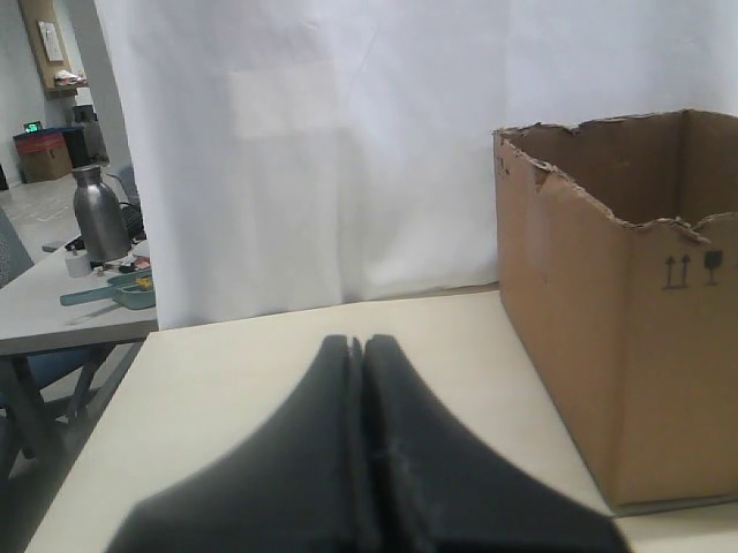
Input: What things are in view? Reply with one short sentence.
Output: I can see a pale table, a cardboard box, a white sheet, a metal bottle, a teal dustpan-like object and dark gripper fingers.
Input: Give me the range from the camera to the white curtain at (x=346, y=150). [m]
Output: ~0.64 m
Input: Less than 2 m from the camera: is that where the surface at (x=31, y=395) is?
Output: Yes
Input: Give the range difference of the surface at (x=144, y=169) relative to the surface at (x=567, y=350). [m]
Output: ~0.21 m
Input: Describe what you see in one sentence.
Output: A pale, empty tabletop stretches out beyond dark gripper fingers, with a white sheet hanging behind it, an open cardboard box on the right, and a cluttered table in the background on the left.
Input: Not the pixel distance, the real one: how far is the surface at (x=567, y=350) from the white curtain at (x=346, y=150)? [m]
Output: ~0.34 m
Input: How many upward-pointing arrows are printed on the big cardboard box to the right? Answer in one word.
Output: Two
